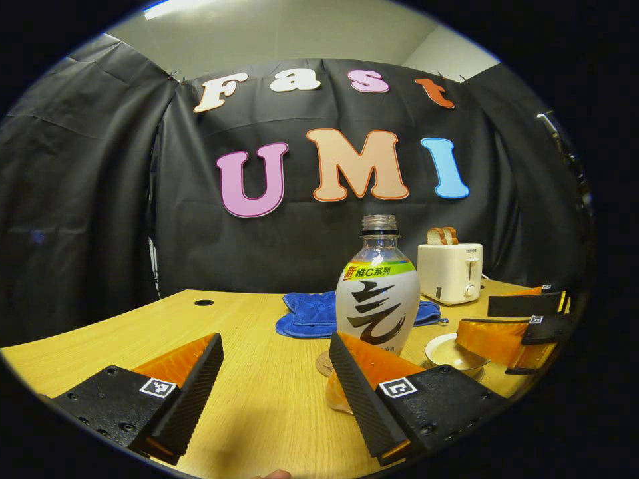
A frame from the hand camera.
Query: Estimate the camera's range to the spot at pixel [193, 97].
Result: 0.730 m
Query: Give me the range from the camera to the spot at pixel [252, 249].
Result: 0.739 m
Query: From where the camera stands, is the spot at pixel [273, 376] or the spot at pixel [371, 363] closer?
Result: the spot at pixel [371, 363]
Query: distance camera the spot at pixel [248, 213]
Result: 0.738 m
